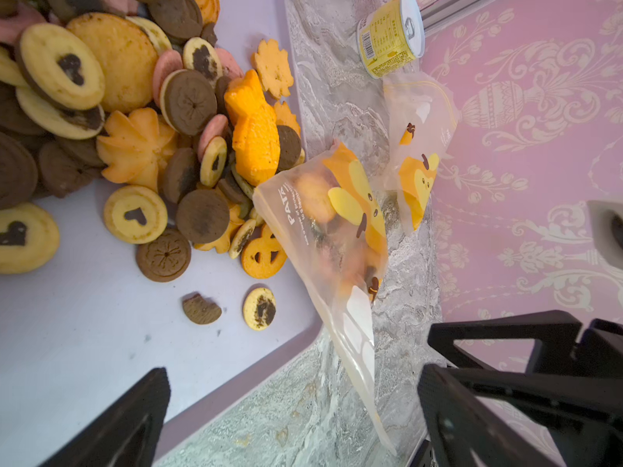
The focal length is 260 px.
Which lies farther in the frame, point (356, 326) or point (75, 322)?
point (356, 326)

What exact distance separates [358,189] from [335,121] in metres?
0.11

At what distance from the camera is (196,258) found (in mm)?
170

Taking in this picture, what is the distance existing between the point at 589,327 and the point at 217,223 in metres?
0.24

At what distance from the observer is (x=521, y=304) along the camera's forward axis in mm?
546

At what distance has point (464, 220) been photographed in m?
0.59

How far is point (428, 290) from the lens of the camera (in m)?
0.52

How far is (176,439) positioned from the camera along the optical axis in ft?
0.49

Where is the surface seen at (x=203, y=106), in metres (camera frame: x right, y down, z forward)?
(-0.060, -0.066, 0.141)

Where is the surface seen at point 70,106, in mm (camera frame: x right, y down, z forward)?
(-104, -51, 105)

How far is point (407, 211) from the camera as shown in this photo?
15.83 inches

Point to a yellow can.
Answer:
[390,38]

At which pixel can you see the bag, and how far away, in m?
(333, 226), 0.202 m

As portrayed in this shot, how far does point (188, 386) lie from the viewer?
163 millimetres

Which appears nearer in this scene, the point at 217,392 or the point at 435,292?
the point at 217,392

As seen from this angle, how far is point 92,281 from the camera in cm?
12.8

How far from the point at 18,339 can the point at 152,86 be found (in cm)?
12.9

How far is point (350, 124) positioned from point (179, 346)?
0.958 feet

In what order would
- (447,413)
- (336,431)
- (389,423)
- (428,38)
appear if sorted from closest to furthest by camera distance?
(447,413)
(336,431)
(389,423)
(428,38)
